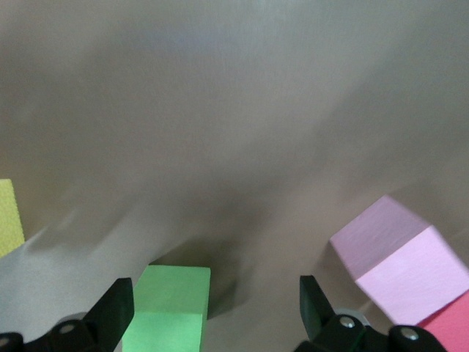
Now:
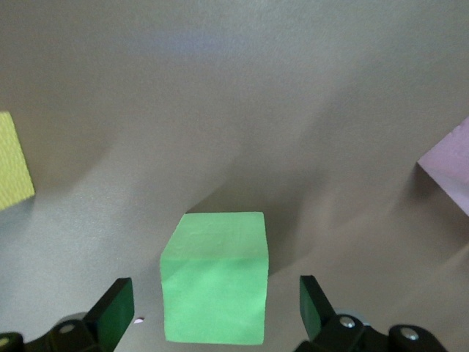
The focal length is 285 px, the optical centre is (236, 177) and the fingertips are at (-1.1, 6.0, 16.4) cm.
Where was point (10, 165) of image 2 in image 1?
[7, 222]
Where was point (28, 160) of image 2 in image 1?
[21, 214]
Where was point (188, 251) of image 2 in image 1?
[144, 304]
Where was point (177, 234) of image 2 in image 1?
[138, 286]
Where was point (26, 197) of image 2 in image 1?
[18, 246]
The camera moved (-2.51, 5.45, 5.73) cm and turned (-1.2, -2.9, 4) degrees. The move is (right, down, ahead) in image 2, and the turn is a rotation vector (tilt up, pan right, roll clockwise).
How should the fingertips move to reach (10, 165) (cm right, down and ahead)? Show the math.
Match in image 1: (7, 222)
Lens distortion: small
Without the rotation = (7, 222) rotated by (1.2, 2.9, -4) degrees = (34, 229)
Disparity in y = 229 - 165 = 64 px
Pixels from centre = 229 - 177 = 52 px
Depth = (focal length * move down - pixels from centre * move ahead) / disparity = (285 * 5.45 - 52 * 5.73) / 64 = (1553.25 - 297.96) / 64 = 1255.29 / 64 = 19.6 cm
Right of the camera ~ -15.8 cm
Down from the camera ~ -0.8 cm
Offset = (right, down, depth) - fingertips = (-15.8, -0.8, 19.6) - (-1.1, 6.0, 16.4) = (-14.7, -6.8, 3.2) cm
Between the fingers? no
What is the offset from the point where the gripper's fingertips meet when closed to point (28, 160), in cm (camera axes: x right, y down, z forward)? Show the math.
Match in image 1: (21, 214)
Lens distortion: small
Without the rotation = (21, 214) rotated by (1.2, 2.9, -4) degrees = (46, 221)
Disparity in y = 221 - 160 = 61 px
Pixels from centre = 221 - 177 = 44 px
Depth = (focal length * move down - pixels from centre * move ahead) / disparity = (285 * 5.45 - 44 * 5.73) / 61 = (1553.25 - 252.12) / 61 = 1301.13 / 61 = 21.3 cm
Right of the camera ~ -15.8 cm
Down from the camera ~ -1.3 cm
Offset = (right, down, depth) - fingertips = (-15.8, -1.3, 21.3) - (-1.1, 6.0, 16.4) = (-14.7, -7.3, 4.9) cm
Between the fingers? no
